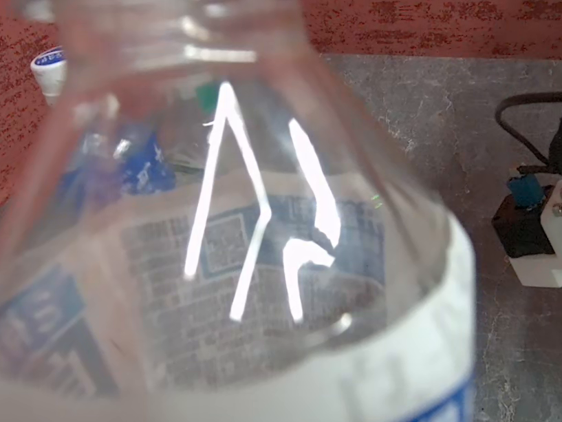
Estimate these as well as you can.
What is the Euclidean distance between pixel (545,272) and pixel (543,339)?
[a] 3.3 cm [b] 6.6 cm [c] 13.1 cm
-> b
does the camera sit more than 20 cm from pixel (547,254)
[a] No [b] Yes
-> b
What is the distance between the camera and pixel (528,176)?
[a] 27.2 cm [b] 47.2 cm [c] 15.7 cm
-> a
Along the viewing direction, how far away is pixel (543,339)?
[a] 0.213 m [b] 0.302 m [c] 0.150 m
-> b
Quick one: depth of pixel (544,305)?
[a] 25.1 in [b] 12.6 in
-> b
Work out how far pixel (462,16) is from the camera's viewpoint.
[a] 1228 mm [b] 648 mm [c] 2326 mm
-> b
